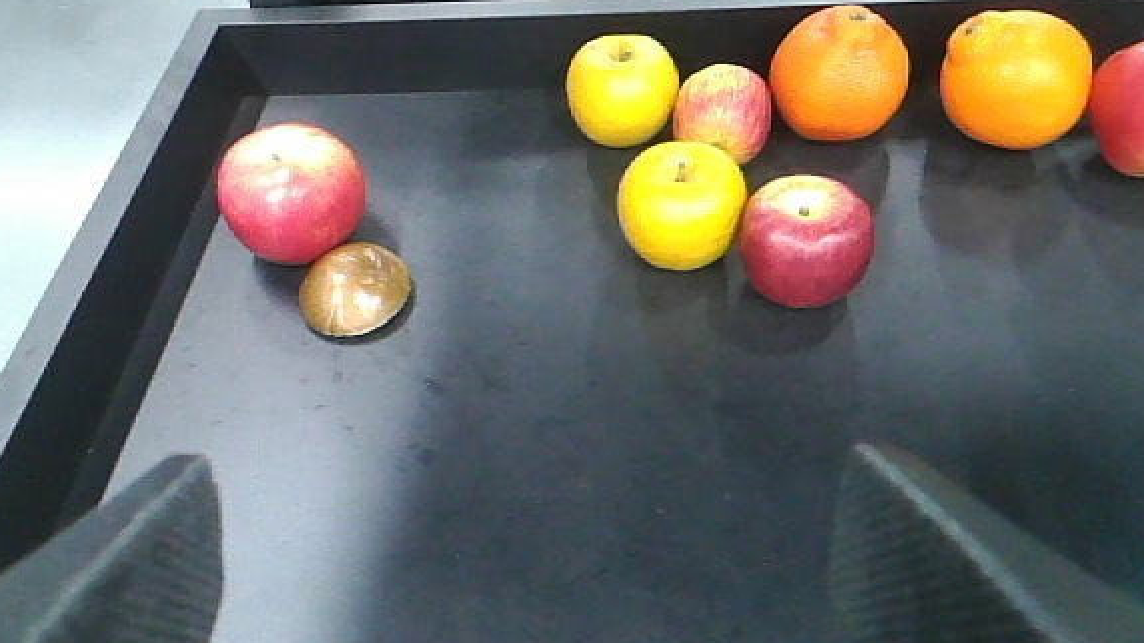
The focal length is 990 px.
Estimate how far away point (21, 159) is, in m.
1.795
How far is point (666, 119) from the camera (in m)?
0.708
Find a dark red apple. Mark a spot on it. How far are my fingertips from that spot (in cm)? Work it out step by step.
Where the fingertips would meet: at (528, 513), depth ≈ 12.0 cm
Dark red apple: at (289, 181), depth ≈ 62.0 cm
Forward = object depth - fingertip depth = 62.0 - 12.0 = 50.0 cm
Right of the fingertips ≈ -14.8 cm
Down from the fingertips ≈ -8.3 cm
Total distance = sqrt(forward^2 + right^2 + down^2) = sqrt(50.0^2 + (-14.8)^2 + (-8.3)^2) = 52.8 cm
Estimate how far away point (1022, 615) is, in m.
0.082
